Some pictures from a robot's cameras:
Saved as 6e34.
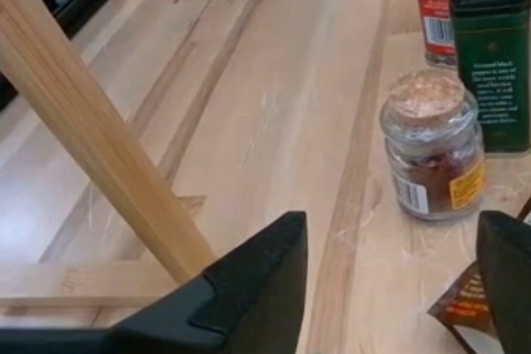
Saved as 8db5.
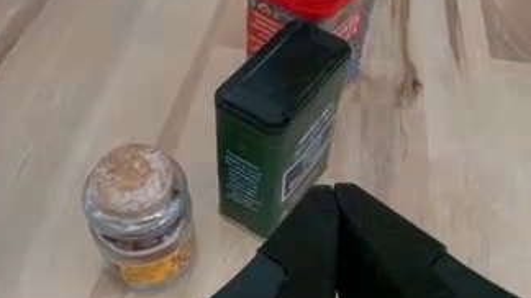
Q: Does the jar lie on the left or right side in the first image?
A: right
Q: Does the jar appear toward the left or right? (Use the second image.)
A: left
